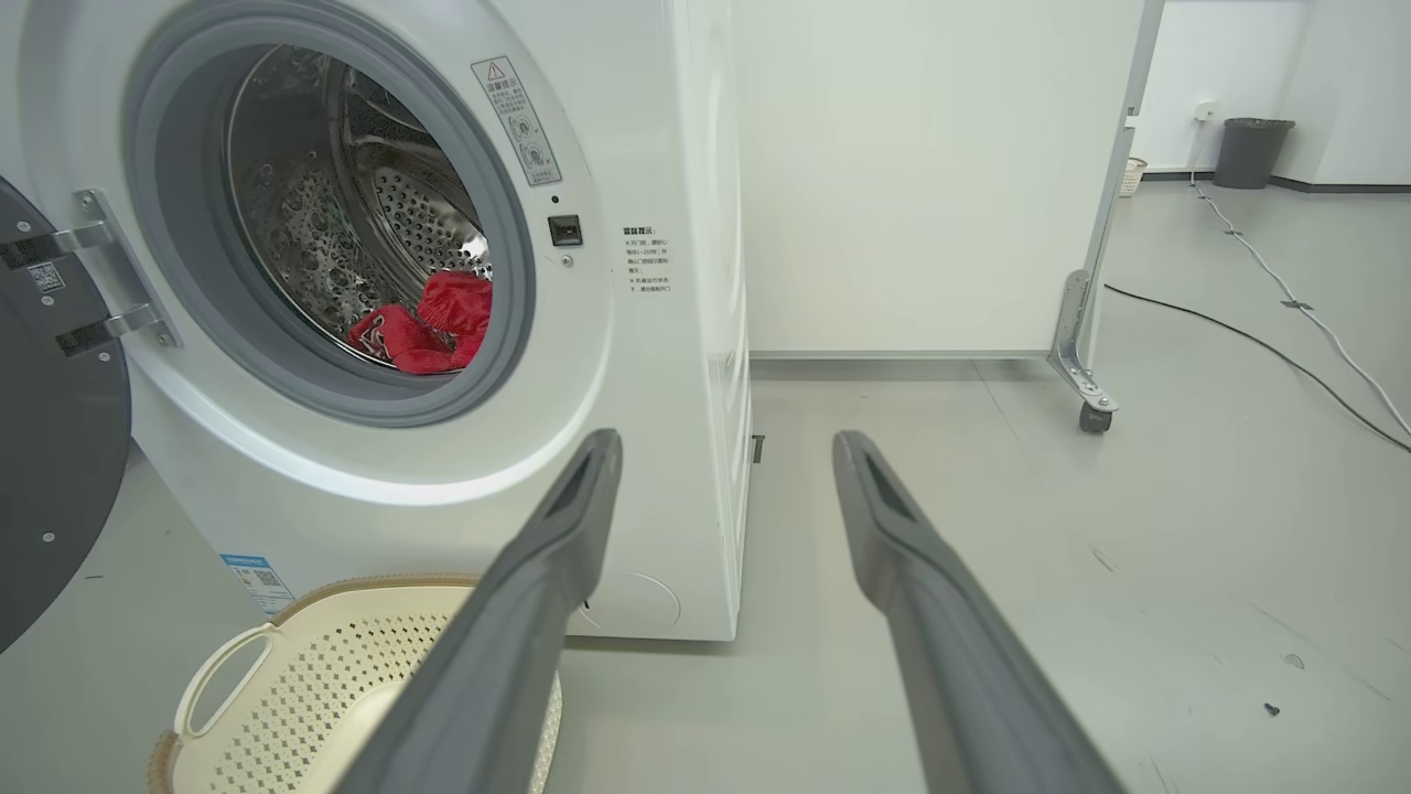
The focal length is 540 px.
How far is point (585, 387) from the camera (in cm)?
44.5
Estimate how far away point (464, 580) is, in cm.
53.7
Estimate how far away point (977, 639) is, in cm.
6.9
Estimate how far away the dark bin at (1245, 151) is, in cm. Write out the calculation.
Physical size ≈ 22.5 cm
Edges: (1221, 146), (1278, 158)
Size in pixels = √((1278 - 1221)² + (158 - 146)²) = 58 px
Distance from the camera = focal length · physical size / size in pixels = 540 · 22.5 / 58 = 209.5 cm
